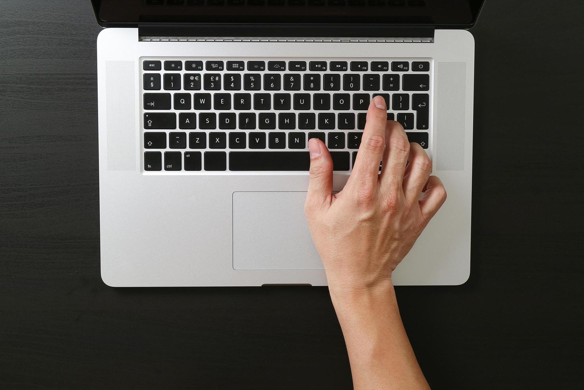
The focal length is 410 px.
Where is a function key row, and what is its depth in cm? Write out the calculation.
Pixel: (292, 67)
Endpoints: (142, 67), (427, 67)
Size in pixels = 427 - 142 = 285 px
Actual size: about 27.4 cm
Distance from the camera = focal length * actual size / size in pixels = 410 * 27.4 / 285 = 39.4 cm
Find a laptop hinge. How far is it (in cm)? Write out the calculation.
Pixel: (285, 33)
Endpoints: (140, 33), (432, 33)
Size in pixels = 432 - 140 = 292 px
Actual size: about 28.1 cm
Distance from the camera = focal length * actual size / size in pixels = 410 * 28.1 / 292 = 39.5 cm
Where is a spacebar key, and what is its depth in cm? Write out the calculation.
Pixel: (280, 160)
Endpoints: (229, 160), (348, 160)
Size in pixels = 348 - 229 = 119 px
Actual size: about 11.4 cm
Distance from the camera = focal length * actual size / size in pixels = 410 * 11.4 / 119 = 39.3 cm
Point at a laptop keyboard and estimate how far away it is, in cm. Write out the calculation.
Pixel: (271, 111)
Endpoints: (143, 123), (430, 94)
Size in pixels = sqrt((430 - 143)^2 + (123 - 94)^2) = 288 px
Actual size: about 27.7 cm
Distance from the camera = focal length * actual size / size in pixels = 410 * 27.7 / 288 = 39.4 cm
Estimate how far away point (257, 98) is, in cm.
39.5
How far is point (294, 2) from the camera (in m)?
0.382
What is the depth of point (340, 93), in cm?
39.7
